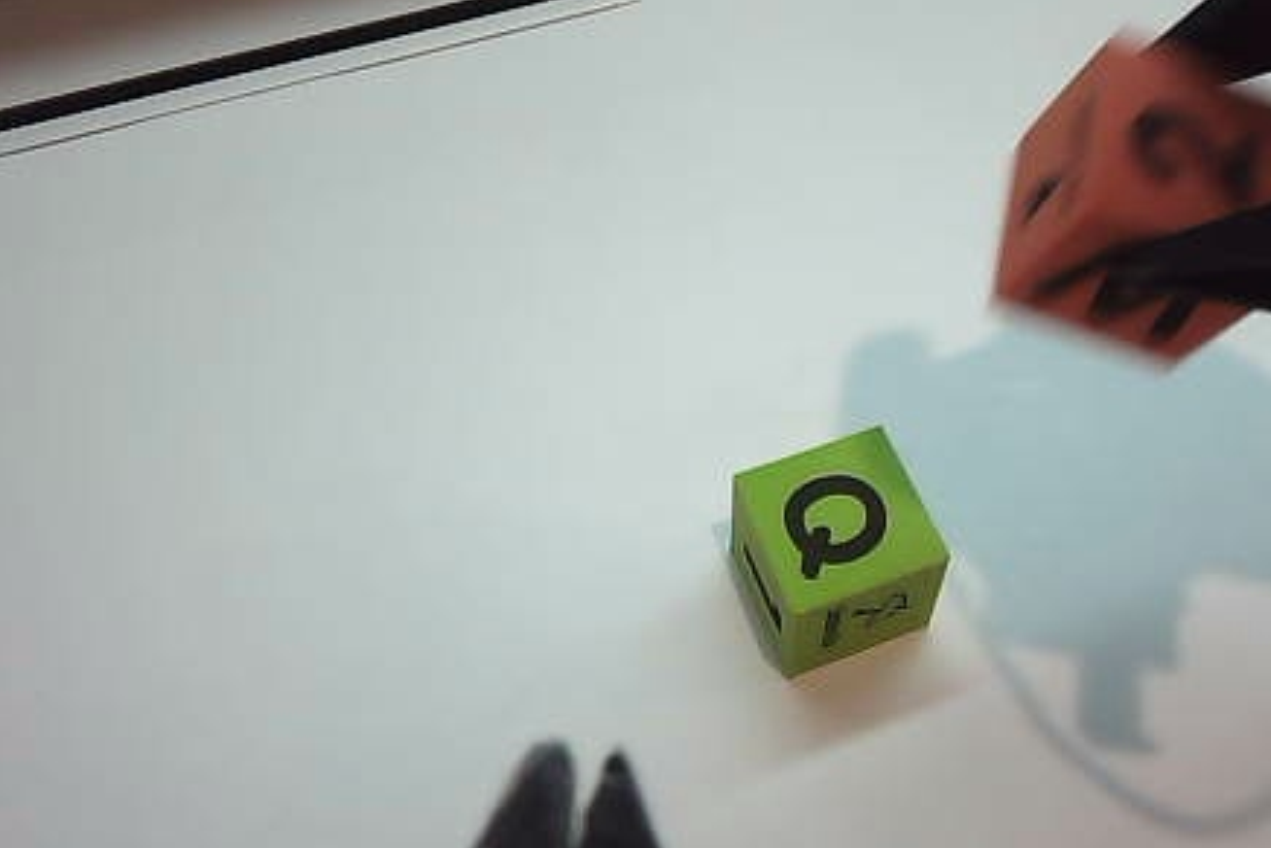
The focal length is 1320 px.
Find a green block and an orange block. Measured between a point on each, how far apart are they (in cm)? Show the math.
Green block: pixel (841, 555), depth ≈ 40.1 cm
Orange block: pixel (1144, 147), depth ≈ 29.9 cm
Offset across the image ≈ 12.8 cm
Depth offset = 40.1 − 29.9 = 10.2 cm
Total distance = √(offset across the image² + depth offset²) = √(12.8² + 10.2²) = 16.4 cm
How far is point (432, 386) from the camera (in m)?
0.50
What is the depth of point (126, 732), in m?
0.42
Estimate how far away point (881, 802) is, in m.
0.41
